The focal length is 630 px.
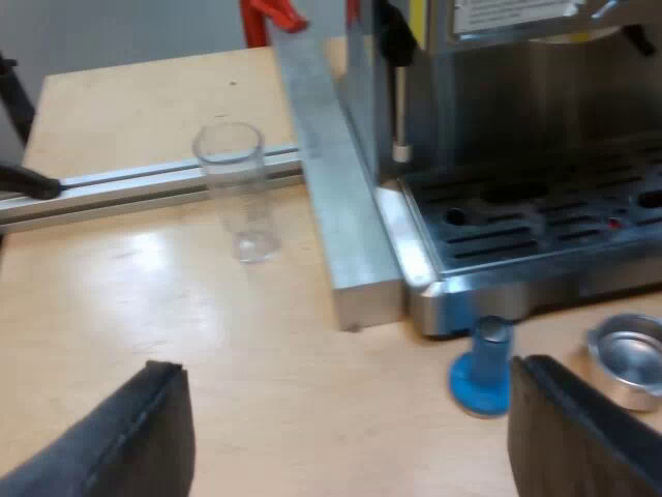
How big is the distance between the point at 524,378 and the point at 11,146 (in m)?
1.047

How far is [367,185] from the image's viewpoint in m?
0.530

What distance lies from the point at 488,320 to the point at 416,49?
0.195m

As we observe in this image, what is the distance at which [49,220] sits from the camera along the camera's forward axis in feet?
1.939

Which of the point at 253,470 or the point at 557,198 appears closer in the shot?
the point at 253,470

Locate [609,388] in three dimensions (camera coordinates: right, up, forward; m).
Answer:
(0.184, -0.085, 0.432)

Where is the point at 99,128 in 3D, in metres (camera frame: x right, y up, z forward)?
(-0.262, 0.148, 0.692)

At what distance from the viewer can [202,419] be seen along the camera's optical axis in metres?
0.448

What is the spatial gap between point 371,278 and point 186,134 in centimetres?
32.3

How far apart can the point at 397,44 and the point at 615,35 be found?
0.173 metres

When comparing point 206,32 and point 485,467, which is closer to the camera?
point 485,467

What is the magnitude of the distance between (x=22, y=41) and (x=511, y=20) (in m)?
0.918

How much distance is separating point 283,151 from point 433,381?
0.898ft

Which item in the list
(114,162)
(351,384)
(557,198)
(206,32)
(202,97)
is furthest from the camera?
(206,32)

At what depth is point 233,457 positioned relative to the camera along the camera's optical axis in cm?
42.8

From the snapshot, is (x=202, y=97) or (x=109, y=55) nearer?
(x=202, y=97)

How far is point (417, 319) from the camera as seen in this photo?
46.1 centimetres

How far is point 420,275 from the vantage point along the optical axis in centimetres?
45.5

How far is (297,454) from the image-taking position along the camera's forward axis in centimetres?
42.7

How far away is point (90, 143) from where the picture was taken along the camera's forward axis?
2.215 ft

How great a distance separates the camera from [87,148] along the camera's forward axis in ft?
2.192

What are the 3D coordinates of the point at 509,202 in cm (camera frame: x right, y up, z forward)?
(13.5, 4.9, 49.9)

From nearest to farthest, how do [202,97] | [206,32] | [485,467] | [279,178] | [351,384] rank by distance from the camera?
[485,467] < [351,384] < [279,178] < [202,97] < [206,32]
